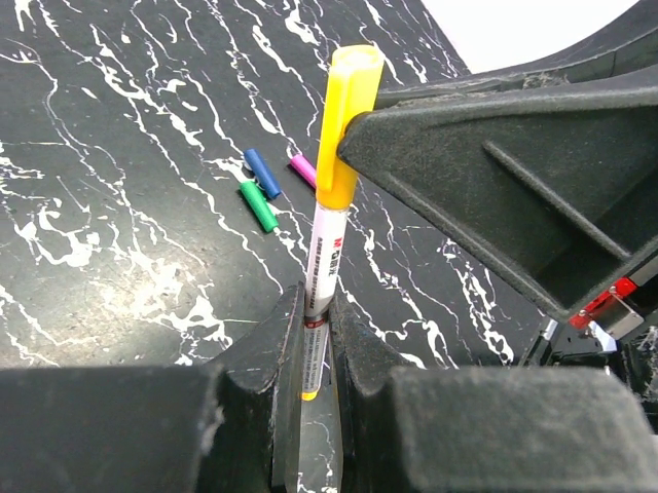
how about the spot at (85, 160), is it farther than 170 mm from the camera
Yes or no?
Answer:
yes
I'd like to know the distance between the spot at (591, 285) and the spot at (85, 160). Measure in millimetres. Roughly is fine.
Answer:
285
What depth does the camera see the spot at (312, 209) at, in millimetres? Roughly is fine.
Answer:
344
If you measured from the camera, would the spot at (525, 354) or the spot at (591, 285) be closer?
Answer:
spot at (591, 285)
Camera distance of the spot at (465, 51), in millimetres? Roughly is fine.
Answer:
559
